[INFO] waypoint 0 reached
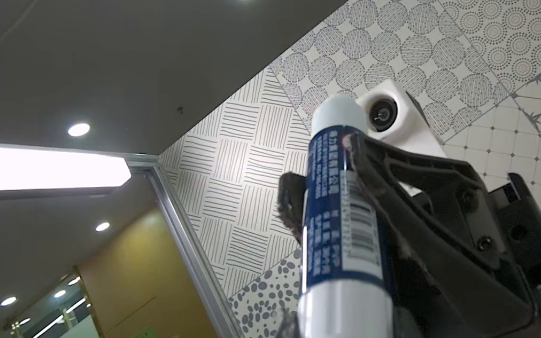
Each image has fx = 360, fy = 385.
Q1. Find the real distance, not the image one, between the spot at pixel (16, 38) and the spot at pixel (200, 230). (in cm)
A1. ~167.0 centimetres

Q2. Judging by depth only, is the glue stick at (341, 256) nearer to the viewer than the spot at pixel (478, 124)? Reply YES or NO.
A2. YES

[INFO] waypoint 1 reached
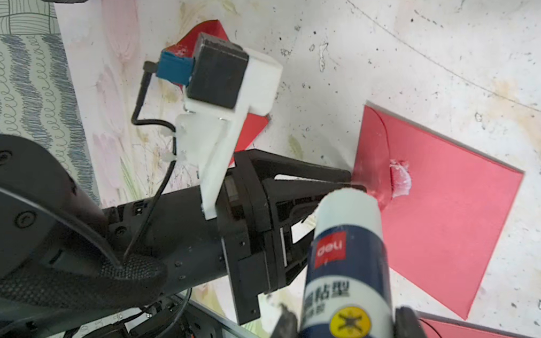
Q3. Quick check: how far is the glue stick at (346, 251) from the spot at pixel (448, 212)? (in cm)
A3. Roughly 15.8 centimetres in a straight line.

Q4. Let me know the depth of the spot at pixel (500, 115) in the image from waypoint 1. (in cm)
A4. That's 18.2 centimetres.

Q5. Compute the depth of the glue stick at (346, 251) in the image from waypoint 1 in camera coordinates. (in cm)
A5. Roughly 9.8 centimetres from the viewpoint.

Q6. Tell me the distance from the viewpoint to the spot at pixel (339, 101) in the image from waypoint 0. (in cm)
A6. Looks like 14.0 centimetres.

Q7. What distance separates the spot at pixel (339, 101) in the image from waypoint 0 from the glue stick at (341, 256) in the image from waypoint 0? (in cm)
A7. It's about 6.7 centimetres.

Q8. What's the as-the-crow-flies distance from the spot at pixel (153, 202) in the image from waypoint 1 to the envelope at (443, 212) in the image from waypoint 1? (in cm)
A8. About 18.3 centimetres.

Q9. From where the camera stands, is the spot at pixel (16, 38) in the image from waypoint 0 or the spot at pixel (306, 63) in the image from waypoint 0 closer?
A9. The spot at pixel (306, 63) in the image from waypoint 0.

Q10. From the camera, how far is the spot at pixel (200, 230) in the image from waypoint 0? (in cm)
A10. Somewhere near 83.3 centimetres.

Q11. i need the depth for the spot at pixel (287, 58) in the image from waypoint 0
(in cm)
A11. Roughly 74.7 centimetres from the viewpoint.

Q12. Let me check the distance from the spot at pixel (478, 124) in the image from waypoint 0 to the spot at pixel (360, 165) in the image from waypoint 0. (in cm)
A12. ~61.4 centimetres

